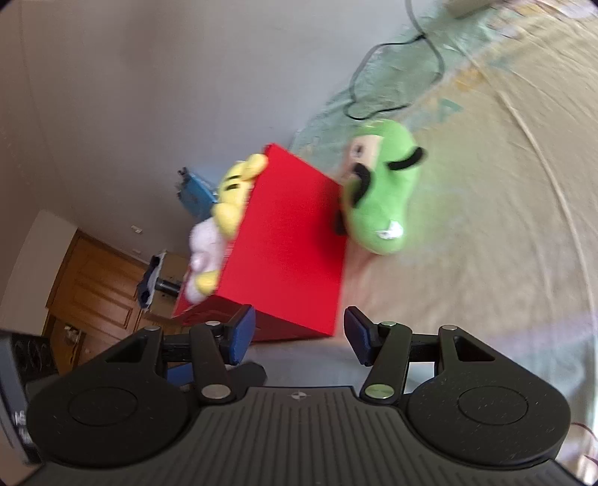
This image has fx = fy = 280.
The camera sees the spot at pixel x=422, y=223 at a depth of 9.0 inches.
The distance from the camera to the spot at pixel x=341, y=257 comes out to 12.1 inches.
Checking the spot at pixel x=122, y=213 against the spot at pixel x=361, y=354, the farther from the camera turns out to be the spot at pixel x=122, y=213.
Subtracting the depth of the spot at pixel x=276, y=354 from that of the spot at pixel x=319, y=132 gives 10.2 inches.
From the spot at pixel x=279, y=13 to the spot at pixel x=122, y=213 it is 62.7 inches.
The depth of the spot at pixel x=279, y=13 is 18.2 inches.
A string stretched from the spot at pixel x=319, y=132 to the spot at pixel x=422, y=223 would measure 17.3 inches.
